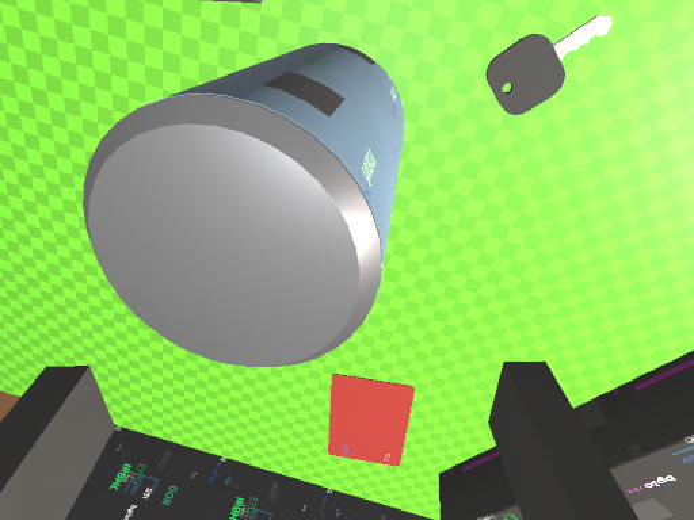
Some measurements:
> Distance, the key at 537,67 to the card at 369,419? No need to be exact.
Around 9 inches.
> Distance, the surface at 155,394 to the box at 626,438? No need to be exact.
Around 12 inches.
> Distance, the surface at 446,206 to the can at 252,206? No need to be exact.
Around 6 inches.
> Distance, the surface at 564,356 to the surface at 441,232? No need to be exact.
Around 4 inches.
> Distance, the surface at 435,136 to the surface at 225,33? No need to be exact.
Around 4 inches.
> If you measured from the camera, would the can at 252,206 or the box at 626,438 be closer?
the can
